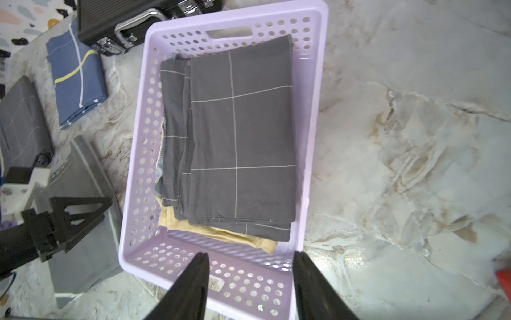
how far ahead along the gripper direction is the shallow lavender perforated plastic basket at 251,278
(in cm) 9.2 cm
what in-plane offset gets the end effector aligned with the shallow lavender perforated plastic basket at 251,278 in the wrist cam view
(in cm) left by 0.3 cm, then down by 16.2 cm
